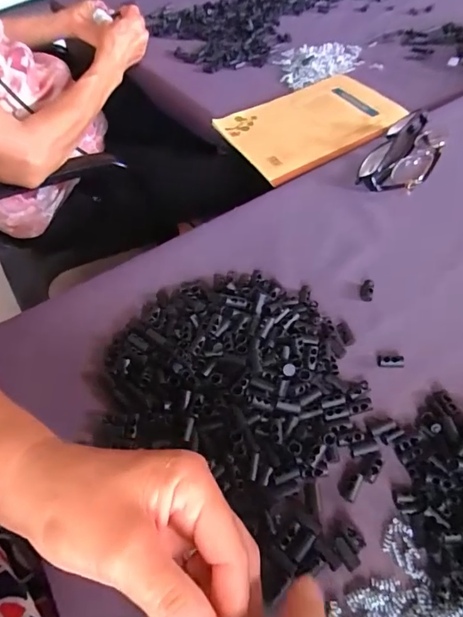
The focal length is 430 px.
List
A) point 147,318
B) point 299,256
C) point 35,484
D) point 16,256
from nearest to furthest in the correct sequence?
1. point 35,484
2. point 147,318
3. point 299,256
4. point 16,256

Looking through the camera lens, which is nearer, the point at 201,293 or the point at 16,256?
the point at 201,293

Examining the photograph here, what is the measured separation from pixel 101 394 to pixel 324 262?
227 millimetres

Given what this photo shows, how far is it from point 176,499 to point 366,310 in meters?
0.240

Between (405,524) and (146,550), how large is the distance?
0.577 feet

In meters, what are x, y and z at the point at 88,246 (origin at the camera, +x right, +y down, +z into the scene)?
(-0.253, -0.110, 0.748)

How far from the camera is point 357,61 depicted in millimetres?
663

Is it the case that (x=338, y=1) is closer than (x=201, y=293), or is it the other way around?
(x=201, y=293)

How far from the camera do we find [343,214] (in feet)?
1.425

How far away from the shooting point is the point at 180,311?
359 millimetres

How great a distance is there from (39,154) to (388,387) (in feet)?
1.585

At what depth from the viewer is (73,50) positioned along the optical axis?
0.908m

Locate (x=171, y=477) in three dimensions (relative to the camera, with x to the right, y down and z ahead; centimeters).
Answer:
(-2.9, 7.9, 20.5)

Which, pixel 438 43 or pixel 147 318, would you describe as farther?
pixel 438 43

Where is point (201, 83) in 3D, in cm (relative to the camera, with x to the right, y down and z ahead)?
(-4.9, -35.7, 67.2)

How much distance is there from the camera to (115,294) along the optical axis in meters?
0.393

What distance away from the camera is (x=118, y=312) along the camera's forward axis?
15.10 inches

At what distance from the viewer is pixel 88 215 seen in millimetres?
713

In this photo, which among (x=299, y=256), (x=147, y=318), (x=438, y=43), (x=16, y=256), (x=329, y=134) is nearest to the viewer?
(x=147, y=318)

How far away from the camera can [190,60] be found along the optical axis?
0.685 m

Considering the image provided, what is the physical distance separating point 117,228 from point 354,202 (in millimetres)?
424

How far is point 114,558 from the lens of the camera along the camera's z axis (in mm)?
177

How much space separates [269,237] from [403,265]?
0.124 metres
